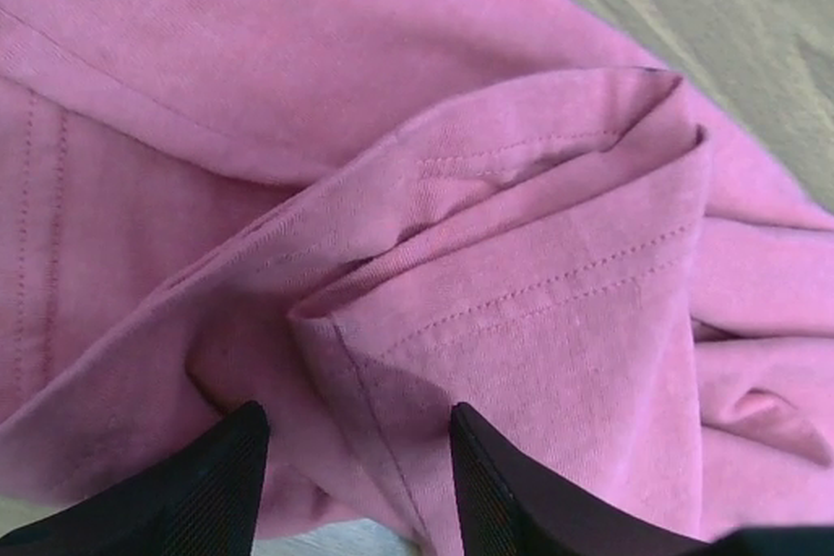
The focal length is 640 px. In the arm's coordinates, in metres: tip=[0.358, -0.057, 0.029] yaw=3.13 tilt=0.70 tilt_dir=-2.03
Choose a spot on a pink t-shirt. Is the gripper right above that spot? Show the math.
Pink t-shirt: at (507, 300)
Spot straight below the gripper: (356, 410)
Offset right in the picture ≈ 0.035 m
Offset up in the picture ≈ 0.025 m
Picture right, in the arm's axes = (cos(yaw), sin(yaw)) = (cos(3.13), sin(3.13)) = (-1.000, 0.012)
Picture up, in the arm's axes = (-sin(yaw), cos(yaw)) = (-0.012, -1.000)
Move = offset right × picture right + offset up × picture up = 0.035 × (-1.000, 0.012) + 0.025 × (-0.012, -1.000) = (-0.035, -0.025) m
New position = tip + move = (0.358, -0.057) + (-0.035, -0.025) = (0.323, -0.082) m
Length of the move = √((-0.035)² + (-0.025)²) = 0.043 m
Lined up (within 0.02 m)? 0.043 ≥ 0.02, so no
